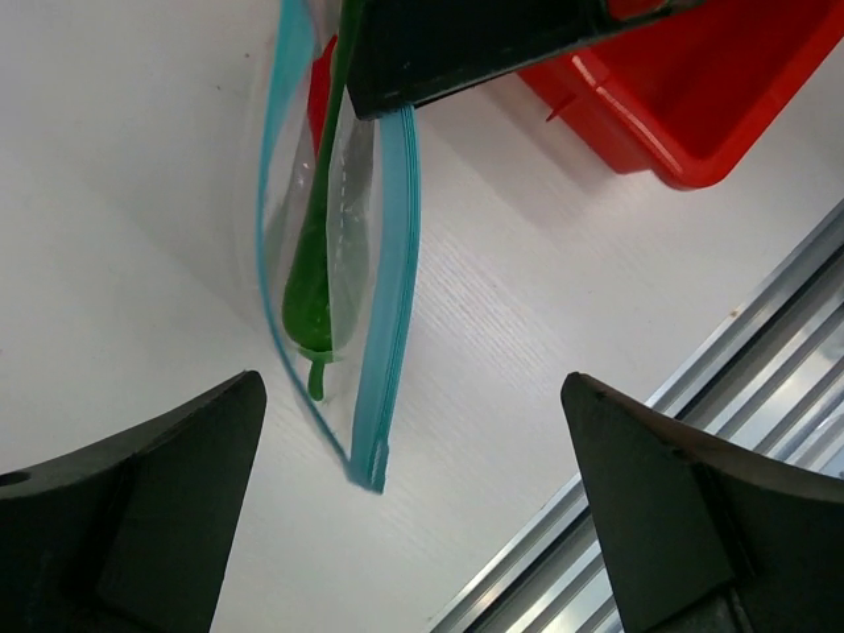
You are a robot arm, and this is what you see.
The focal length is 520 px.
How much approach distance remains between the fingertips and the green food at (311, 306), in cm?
To be level with the green food at (311, 306), the gripper must still advance 4.5 cm.

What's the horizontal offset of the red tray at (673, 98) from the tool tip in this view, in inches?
The side offset from the fingertips to the red tray at (673, 98) works out to 5.9 in to the right.

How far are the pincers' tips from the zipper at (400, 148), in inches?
Measured at the fingertips, my distance to the zipper at (400, 148) is 2.7 in.

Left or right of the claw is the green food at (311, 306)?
The green food at (311, 306) lies to the gripper's left.

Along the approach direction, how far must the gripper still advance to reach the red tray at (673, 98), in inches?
The approach-axis offset between the TCP and the red tray at (673, 98) is 8.7 in.

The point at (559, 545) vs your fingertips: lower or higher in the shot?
In the shot, the point at (559, 545) appears lower than the fingertips.

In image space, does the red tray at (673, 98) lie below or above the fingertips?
The red tray at (673, 98) appears above the fingertips in the photo.

